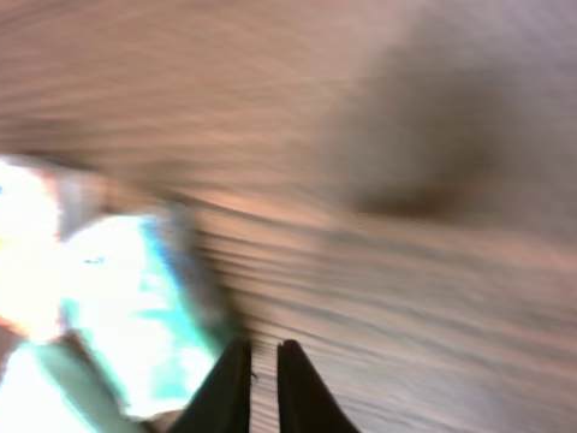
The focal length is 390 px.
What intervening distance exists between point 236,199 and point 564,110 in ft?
0.324

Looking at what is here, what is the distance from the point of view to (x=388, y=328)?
133 millimetres

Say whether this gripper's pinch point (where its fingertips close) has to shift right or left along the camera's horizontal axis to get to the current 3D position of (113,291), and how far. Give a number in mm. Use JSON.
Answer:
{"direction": "left", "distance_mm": 58}

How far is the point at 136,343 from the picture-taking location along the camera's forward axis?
138mm

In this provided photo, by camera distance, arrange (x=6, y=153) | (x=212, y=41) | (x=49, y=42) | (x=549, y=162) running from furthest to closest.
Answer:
1. (x=6, y=153)
2. (x=49, y=42)
3. (x=212, y=41)
4. (x=549, y=162)

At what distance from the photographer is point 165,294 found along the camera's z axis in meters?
0.132

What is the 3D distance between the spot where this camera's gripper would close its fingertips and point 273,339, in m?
0.056

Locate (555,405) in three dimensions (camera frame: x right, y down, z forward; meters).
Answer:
(0.081, 0.057, 0.122)

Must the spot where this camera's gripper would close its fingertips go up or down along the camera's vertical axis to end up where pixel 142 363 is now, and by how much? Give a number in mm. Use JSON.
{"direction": "down", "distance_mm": 19}

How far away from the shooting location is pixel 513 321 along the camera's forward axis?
11.9 cm

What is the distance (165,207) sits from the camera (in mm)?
150

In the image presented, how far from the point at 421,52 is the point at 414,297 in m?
0.074

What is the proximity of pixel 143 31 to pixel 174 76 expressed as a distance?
20 millimetres

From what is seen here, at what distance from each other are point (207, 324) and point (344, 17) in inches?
4.32

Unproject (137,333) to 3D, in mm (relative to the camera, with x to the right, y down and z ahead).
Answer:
(-54, 42, 137)

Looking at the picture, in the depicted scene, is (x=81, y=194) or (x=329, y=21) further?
(x=81, y=194)

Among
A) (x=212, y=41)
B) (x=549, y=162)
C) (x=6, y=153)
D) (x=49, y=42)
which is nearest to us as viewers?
(x=549, y=162)

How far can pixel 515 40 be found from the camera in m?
0.102

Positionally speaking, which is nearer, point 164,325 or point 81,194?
point 164,325

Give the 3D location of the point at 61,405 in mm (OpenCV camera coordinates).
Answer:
(-102, 85, 168)

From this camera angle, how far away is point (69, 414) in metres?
0.168

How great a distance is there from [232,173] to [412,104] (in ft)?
0.206

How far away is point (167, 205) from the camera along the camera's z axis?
0.491ft

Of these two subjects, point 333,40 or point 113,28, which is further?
point 113,28

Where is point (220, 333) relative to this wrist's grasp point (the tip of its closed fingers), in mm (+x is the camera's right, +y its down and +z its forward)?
(-20, 9, 49)

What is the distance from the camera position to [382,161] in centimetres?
12.0
